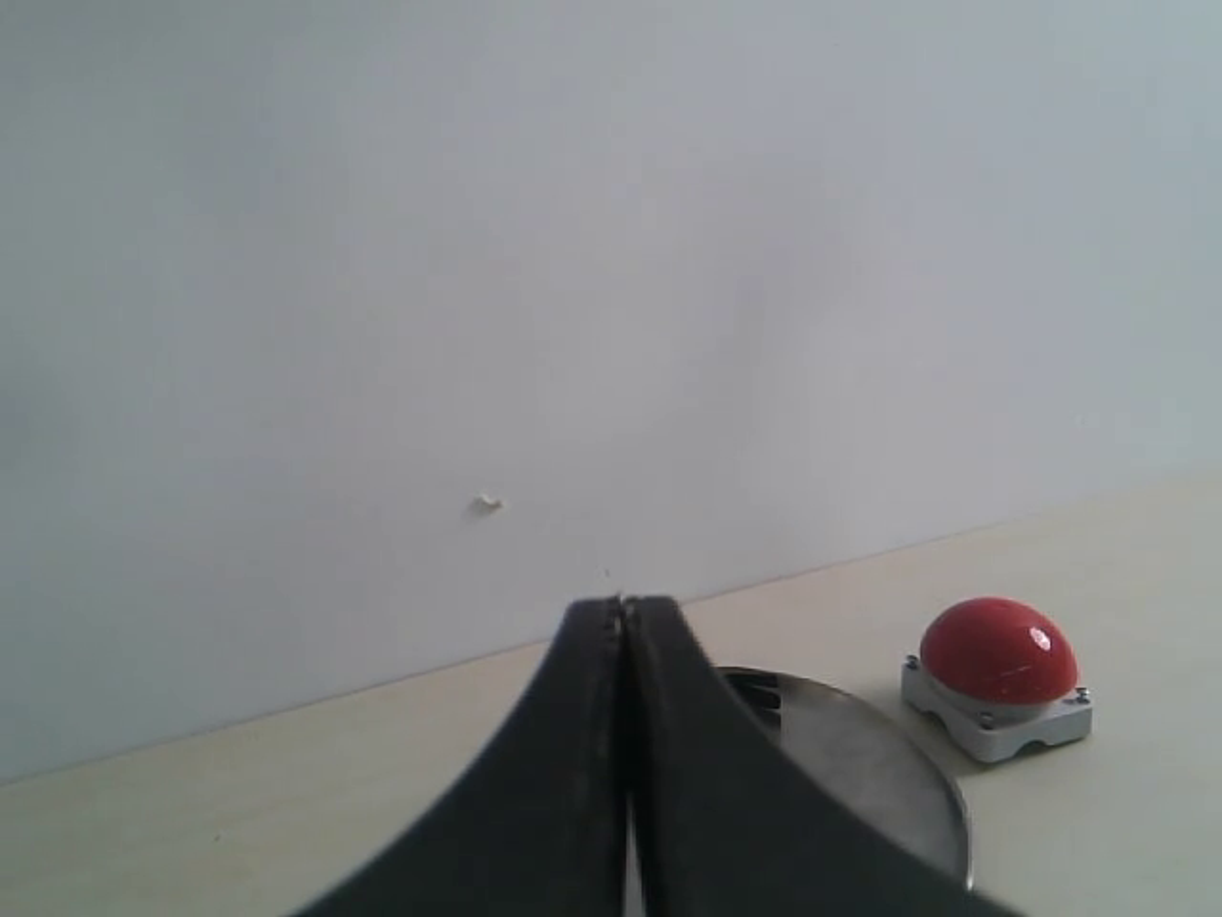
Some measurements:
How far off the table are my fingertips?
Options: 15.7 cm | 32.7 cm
32.7 cm
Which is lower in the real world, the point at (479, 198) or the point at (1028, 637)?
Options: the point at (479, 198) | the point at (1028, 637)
the point at (1028, 637)
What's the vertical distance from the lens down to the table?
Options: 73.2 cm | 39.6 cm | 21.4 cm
39.6 cm
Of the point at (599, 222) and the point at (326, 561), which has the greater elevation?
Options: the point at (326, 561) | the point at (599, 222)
the point at (599, 222)
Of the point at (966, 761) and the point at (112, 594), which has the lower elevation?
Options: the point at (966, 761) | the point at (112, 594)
the point at (966, 761)
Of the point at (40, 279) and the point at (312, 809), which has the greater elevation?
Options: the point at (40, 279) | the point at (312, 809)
the point at (40, 279)
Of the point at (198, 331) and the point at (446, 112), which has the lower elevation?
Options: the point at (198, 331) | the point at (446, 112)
the point at (198, 331)
